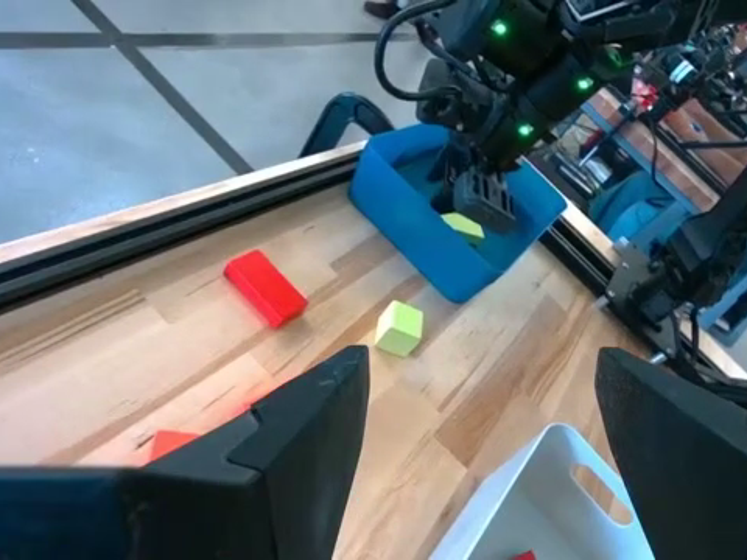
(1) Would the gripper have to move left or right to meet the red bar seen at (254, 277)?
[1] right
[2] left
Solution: [2] left
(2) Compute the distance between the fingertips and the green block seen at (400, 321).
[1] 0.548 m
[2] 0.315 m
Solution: [2] 0.315 m
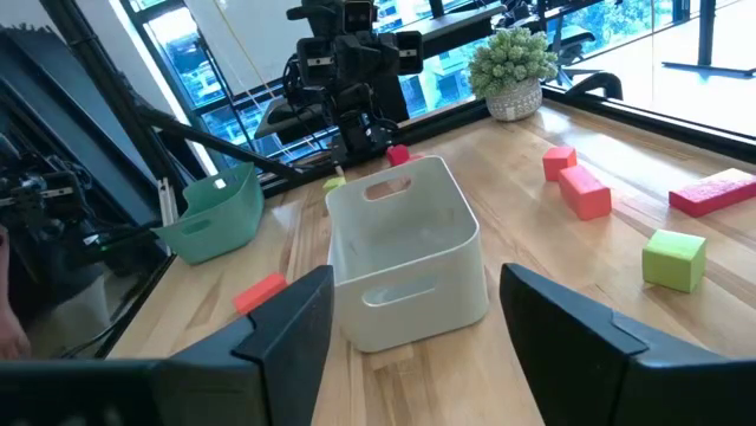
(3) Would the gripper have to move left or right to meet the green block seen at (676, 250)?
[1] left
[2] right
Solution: [2] right
